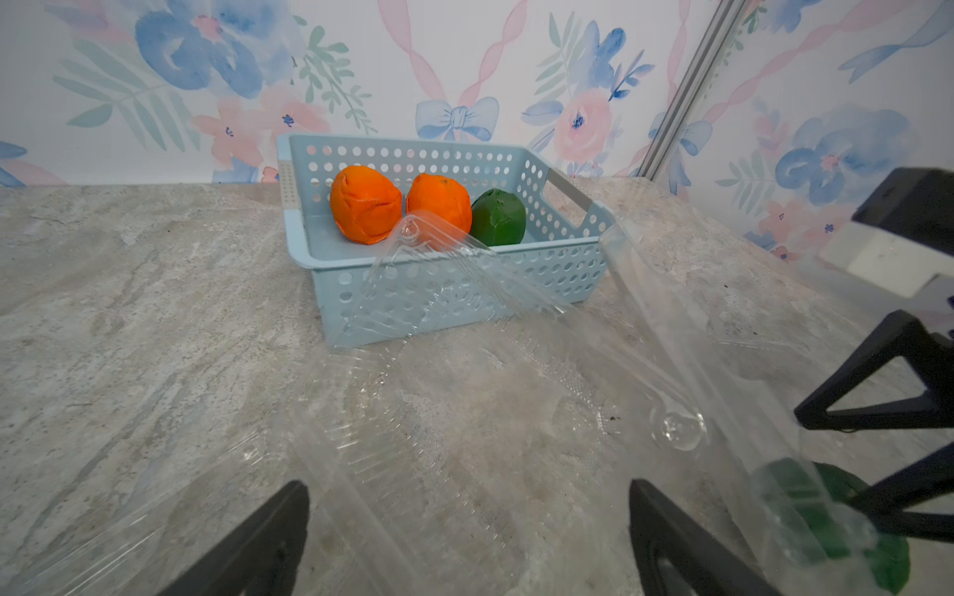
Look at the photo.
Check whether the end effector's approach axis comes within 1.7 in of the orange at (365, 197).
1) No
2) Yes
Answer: 1
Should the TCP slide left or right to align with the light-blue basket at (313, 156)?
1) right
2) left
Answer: 2
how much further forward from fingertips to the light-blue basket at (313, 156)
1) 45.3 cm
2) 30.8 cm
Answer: 2
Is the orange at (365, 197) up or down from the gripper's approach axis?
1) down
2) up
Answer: 2
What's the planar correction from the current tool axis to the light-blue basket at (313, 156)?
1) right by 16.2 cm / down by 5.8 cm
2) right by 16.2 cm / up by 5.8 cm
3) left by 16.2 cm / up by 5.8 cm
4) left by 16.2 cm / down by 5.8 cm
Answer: 3
